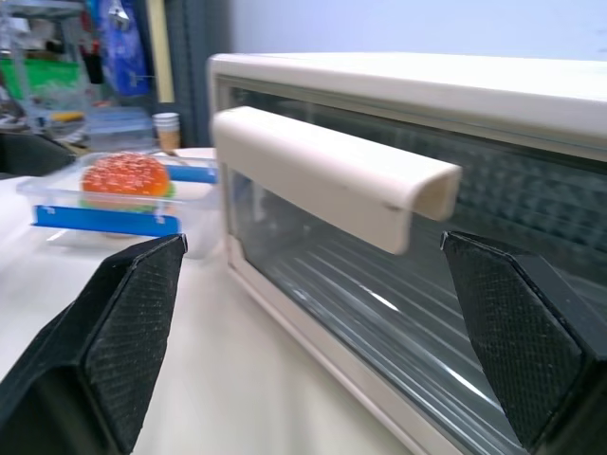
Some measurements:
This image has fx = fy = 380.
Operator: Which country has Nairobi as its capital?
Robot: Nairobi is the capital of Kenya.
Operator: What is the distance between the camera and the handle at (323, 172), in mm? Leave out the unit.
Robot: 135
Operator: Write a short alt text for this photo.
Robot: A gripper's two dark fingers reach toward a white appliance on a pale table, with a toy-like burger in a clear container behind.
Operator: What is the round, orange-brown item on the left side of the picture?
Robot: A burger, possibly a toy
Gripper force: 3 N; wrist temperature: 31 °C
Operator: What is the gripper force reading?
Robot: 3 N
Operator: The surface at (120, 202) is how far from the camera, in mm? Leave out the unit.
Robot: 349
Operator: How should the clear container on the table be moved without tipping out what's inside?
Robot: Keep it level and move it slowly.
